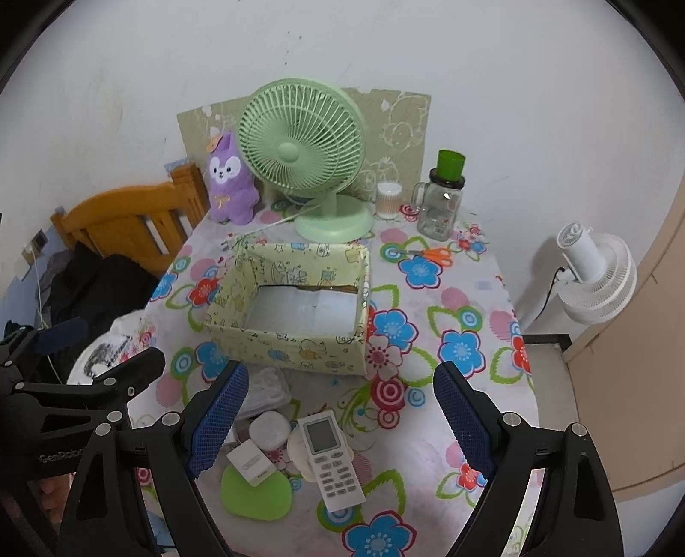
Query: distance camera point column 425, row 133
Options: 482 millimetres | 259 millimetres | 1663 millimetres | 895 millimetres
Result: 482 millimetres
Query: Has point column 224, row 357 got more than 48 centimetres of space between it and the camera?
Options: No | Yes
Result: No
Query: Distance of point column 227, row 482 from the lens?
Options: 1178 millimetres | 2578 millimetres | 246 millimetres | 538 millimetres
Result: 246 millimetres
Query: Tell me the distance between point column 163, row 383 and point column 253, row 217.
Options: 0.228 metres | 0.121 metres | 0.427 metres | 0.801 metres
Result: 0.427 metres
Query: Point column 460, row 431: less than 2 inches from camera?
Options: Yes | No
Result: No
